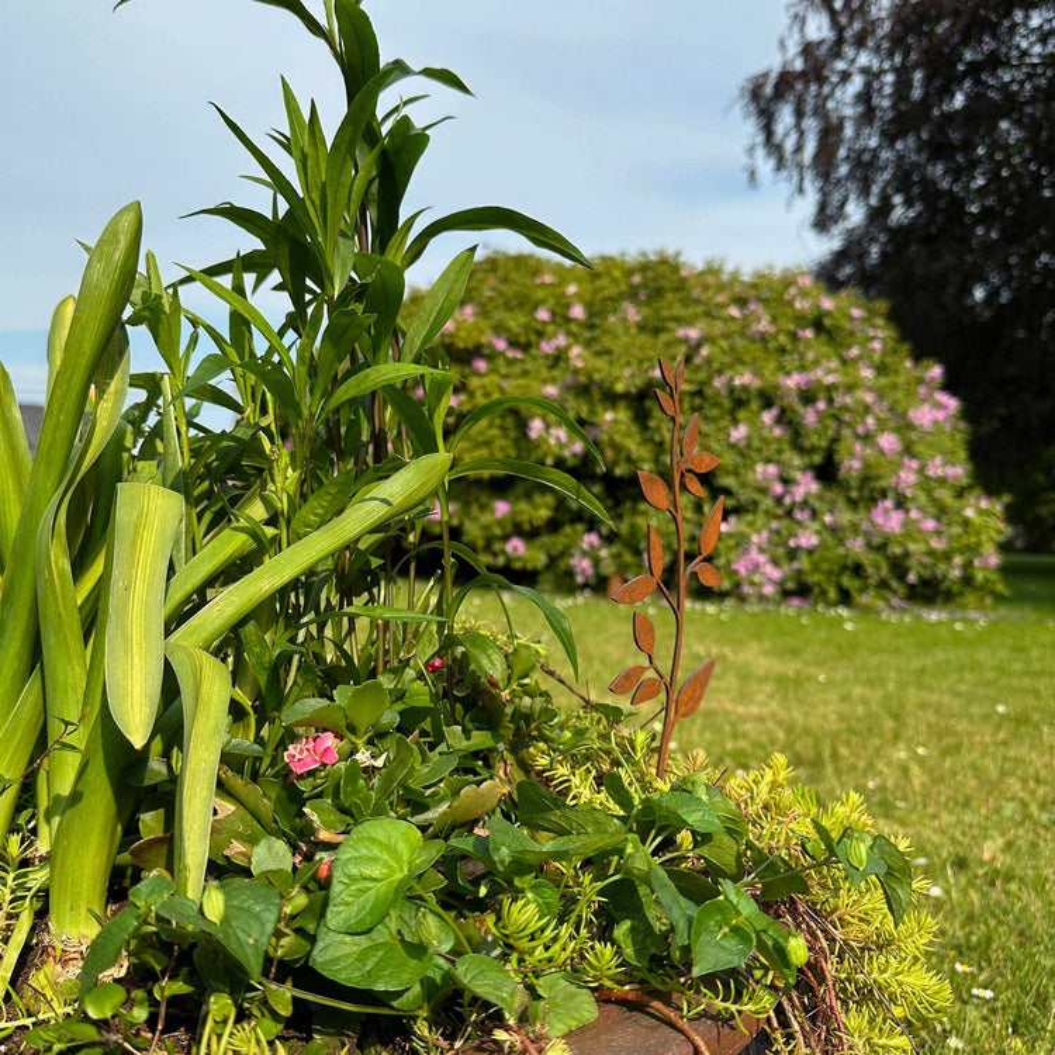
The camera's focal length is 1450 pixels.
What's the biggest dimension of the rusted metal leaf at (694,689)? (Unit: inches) 1.4
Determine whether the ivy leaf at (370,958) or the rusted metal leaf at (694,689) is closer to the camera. ivy leaf
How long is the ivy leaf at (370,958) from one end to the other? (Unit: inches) 2.0
